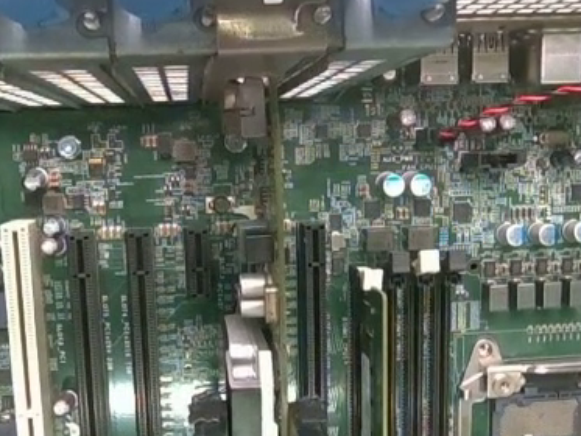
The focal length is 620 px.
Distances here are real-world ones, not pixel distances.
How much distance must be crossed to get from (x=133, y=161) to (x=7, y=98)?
5.5cm

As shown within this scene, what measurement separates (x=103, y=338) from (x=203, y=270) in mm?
45

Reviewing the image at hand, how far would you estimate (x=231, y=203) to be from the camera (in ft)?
0.72

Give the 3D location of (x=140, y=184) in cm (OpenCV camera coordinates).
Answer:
(-5.3, -1.2, 21.5)

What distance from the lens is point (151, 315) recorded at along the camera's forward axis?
219 mm

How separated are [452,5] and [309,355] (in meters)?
0.15

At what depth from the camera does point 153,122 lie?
21.3cm

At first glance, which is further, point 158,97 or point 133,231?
point 133,231

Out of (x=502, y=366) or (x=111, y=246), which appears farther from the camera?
(x=502, y=366)

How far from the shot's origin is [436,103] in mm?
228

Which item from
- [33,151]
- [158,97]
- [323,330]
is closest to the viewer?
[158,97]

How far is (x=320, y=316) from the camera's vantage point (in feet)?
0.74

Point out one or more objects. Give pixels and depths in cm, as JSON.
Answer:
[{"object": "green motherboard", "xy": [154, 181], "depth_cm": 21.5}, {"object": "CPU socket", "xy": [545, 428], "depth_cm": 24.8}, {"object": "gpu", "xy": [251, 393], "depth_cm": 14.9}]

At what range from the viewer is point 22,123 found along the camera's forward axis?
20.6 centimetres

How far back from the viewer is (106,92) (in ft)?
0.54

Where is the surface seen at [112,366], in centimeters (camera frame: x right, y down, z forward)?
(-6.5, 5.5, 21.9)

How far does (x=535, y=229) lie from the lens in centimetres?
23.6

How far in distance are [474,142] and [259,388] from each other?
0.428 ft
